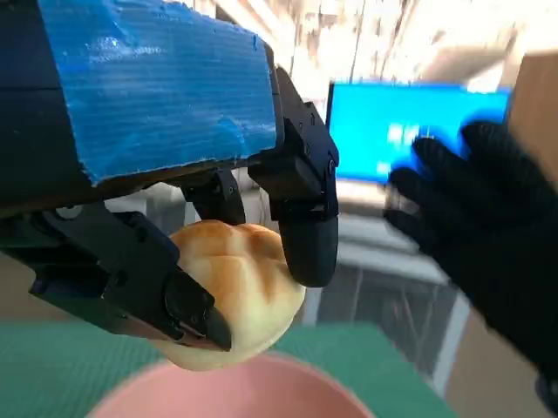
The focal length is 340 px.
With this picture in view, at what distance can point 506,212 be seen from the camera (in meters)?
0.187

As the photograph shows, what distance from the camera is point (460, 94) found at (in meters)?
1.156

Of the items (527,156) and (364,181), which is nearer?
(527,156)

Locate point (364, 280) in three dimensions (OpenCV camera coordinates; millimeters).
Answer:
(353, 283, 1388)

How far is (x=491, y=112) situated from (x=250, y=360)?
121.0cm

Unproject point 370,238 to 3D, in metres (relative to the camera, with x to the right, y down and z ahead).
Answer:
(0.332, 0.097, 1.234)

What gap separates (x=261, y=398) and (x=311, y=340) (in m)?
0.211

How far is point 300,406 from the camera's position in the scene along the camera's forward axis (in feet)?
0.969

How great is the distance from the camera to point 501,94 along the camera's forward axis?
1.123 m

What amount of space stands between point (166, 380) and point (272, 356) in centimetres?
9.3

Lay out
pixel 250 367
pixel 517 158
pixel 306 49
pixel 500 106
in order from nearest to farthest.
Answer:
pixel 517 158 < pixel 250 367 < pixel 500 106 < pixel 306 49

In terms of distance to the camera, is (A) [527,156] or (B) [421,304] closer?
(A) [527,156]

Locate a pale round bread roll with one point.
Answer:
(234, 292)

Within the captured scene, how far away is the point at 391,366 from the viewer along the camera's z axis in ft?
1.529

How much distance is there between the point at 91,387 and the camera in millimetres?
351

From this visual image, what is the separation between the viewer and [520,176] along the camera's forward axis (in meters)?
0.181

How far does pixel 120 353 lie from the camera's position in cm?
41.1

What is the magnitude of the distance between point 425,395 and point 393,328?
1.086 m
